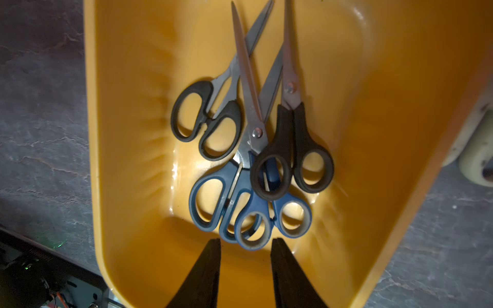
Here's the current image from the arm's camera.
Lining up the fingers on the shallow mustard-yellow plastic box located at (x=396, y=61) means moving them 3.3 inches right and 3.4 inches up.
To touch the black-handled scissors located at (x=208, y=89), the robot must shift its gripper 1.2 inches left, 2.7 inches up and 3.1 inches forward.
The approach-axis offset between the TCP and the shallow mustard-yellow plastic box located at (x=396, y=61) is 1.7 inches.
